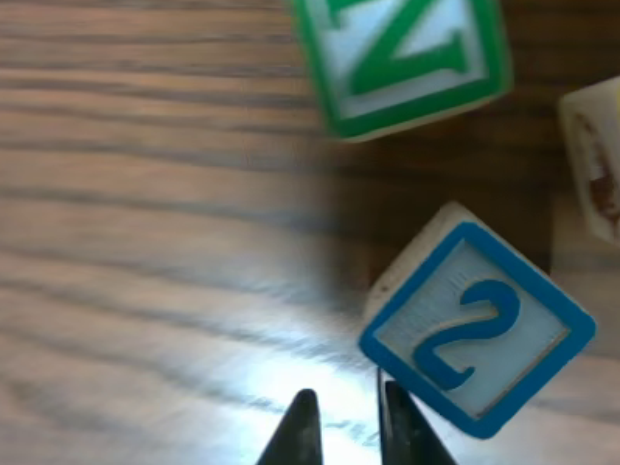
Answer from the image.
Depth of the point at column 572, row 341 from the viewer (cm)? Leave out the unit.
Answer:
8.2
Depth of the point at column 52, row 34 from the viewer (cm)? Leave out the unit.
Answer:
12.0
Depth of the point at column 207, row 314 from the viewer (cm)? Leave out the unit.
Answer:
12.5
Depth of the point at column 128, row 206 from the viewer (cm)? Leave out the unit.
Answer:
12.4
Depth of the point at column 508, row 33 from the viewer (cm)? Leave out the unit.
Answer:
10.2
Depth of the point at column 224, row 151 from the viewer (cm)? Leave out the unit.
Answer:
11.7
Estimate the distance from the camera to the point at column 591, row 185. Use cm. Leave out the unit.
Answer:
9.6
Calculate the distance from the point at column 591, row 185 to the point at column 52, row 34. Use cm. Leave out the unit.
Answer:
12.3
